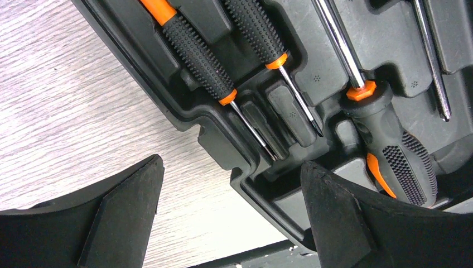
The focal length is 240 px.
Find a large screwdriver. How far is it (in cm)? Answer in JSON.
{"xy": [192, 50], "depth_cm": 10.8}
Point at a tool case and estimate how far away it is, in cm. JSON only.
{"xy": [380, 22], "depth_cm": 10.6}
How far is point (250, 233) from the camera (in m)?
0.207
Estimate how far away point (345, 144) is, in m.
0.145
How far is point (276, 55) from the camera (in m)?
0.110
